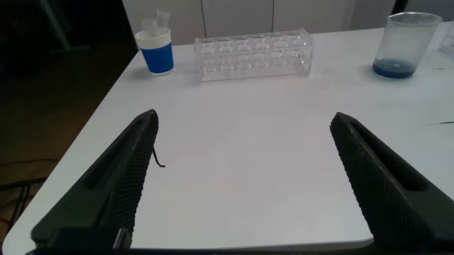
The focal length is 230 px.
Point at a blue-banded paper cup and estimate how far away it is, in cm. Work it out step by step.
Location: (154, 46)
Endpoints: (152, 37), (156, 75)
Size in pixels = sqrt((156 - 152)^2 + (75 - 37)^2) = 38 px
Physical size ≈ 8.5 cm
Depth = focal length * physical size / size in pixels = 230 * 8.5 / 38 = 51.4 cm
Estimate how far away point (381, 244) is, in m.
0.08
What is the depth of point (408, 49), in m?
0.40
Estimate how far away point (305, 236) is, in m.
0.23
